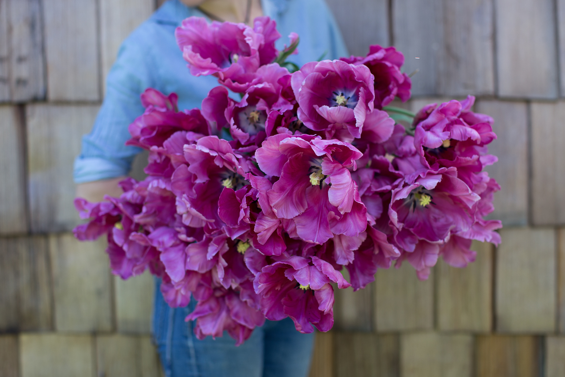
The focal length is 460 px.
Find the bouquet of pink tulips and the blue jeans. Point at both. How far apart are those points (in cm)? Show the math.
Bouquet of pink tulips: at (291, 183), depth ≈ 51.5 cm
Blue jeans: at (224, 352), depth ≈ 76.8 cm
Difference in the image plane ≈ 29.7 cm
Depth difference = 76.8 − 51.5 = 25.3 cm
Distance = √(difference in the image plane² + depth difference²) = √(29.7² + 25.3²) = 39.0 cm
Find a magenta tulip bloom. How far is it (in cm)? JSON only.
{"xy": [334, 97], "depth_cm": 54.9}
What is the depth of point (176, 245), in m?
0.57
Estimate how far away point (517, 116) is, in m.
0.99
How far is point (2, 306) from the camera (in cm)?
102.1
